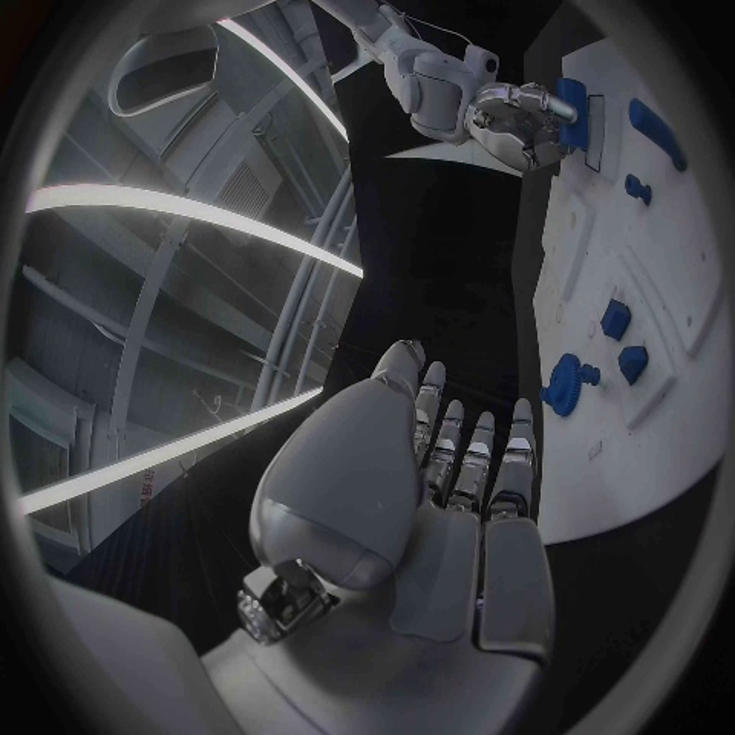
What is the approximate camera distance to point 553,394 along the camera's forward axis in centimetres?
15.9
